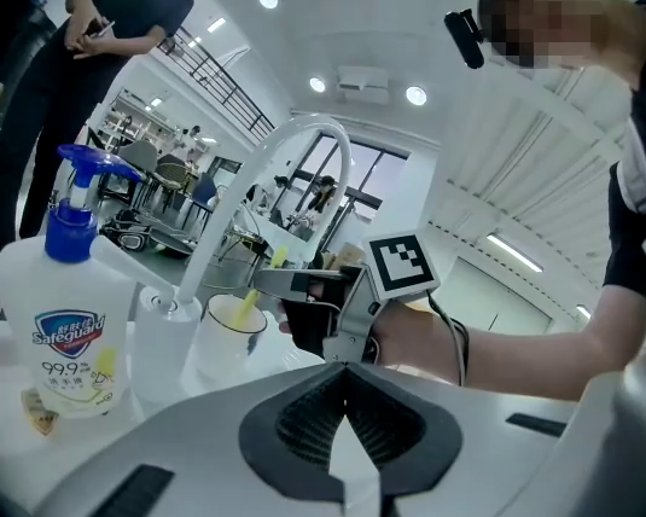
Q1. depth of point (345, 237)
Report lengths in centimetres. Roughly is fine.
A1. Approx. 523 centimetres.

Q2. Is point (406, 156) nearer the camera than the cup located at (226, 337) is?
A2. No.

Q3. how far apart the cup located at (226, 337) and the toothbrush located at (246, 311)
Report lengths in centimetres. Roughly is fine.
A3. Approx. 4 centimetres.

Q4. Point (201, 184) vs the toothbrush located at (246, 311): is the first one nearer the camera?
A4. No.

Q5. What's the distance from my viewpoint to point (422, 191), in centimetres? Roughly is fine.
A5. Approx. 432 centimetres.

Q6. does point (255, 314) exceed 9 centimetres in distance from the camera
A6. Yes.

